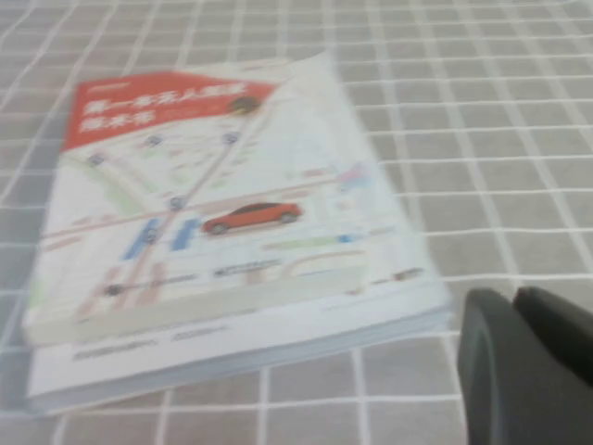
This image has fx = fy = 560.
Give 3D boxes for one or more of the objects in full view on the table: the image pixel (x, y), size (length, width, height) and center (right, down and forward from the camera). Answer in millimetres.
- white book: [351, 220], [280, 209, 37], [-47, -26, 372] mm

